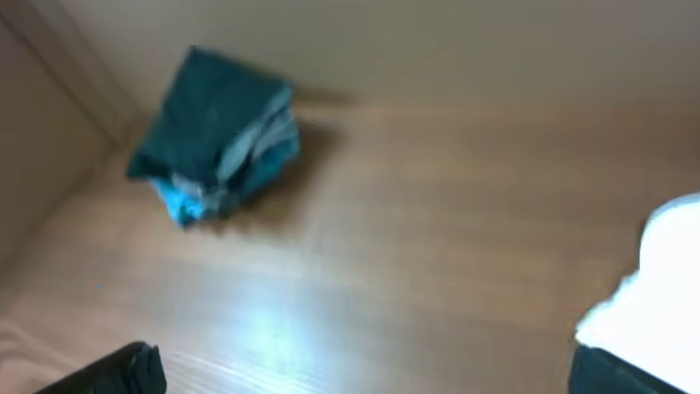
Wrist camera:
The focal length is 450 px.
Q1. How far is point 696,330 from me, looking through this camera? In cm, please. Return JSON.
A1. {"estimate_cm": 41.1}

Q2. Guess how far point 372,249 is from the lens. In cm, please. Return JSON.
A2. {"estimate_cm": 61.5}

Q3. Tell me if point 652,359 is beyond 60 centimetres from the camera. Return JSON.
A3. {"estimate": false}

